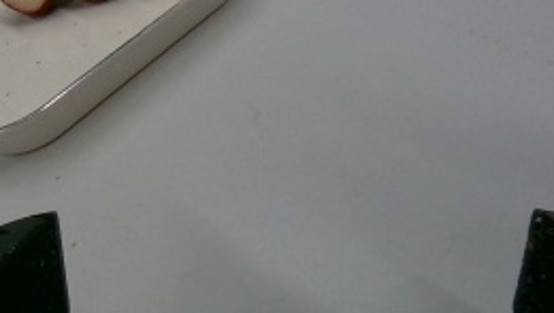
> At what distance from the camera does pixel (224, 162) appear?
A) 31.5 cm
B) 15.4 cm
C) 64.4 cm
B)
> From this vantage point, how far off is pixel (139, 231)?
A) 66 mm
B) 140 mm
B)
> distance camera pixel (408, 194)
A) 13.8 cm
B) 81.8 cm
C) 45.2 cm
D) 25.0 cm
A)
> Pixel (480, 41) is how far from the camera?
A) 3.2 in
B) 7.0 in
B)
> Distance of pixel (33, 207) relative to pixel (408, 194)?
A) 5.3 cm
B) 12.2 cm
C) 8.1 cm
B)
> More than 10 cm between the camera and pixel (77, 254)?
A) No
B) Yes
B)
